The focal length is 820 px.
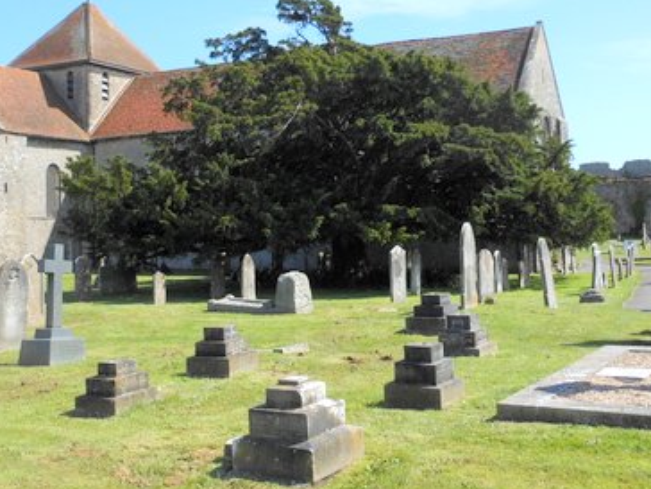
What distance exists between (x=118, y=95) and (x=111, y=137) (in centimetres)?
374

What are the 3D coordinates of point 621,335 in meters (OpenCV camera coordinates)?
(4.89, 1.48, 14.13)

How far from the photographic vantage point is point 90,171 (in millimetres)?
25806

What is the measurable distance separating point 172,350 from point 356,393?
464 centimetres

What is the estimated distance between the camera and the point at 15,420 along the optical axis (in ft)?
28.7

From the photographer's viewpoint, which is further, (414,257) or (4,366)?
(414,257)

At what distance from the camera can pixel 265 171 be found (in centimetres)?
2616

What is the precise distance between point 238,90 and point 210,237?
5235 millimetres

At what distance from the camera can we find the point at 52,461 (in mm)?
7154

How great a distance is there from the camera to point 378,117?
81.7 feet

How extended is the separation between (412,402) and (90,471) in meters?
3.58

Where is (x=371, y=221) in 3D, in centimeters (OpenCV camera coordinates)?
(134, -71, 2453)

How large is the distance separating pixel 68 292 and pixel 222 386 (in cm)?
1757

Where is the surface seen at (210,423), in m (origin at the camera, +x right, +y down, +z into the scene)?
(-1.18, 1.81, 8.52)

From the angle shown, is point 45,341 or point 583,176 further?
point 583,176

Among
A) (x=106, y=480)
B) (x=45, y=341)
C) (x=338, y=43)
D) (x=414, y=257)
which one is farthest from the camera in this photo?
(x=338, y=43)

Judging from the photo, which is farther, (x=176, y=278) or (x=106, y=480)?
(x=176, y=278)

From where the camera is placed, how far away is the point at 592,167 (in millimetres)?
53481

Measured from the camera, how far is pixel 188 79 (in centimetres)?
2807

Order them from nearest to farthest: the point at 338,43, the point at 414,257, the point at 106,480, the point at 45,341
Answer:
1. the point at 106,480
2. the point at 45,341
3. the point at 414,257
4. the point at 338,43

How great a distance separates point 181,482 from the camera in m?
6.55

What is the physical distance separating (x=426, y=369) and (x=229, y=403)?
2.26 m

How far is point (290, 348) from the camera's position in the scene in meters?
13.1
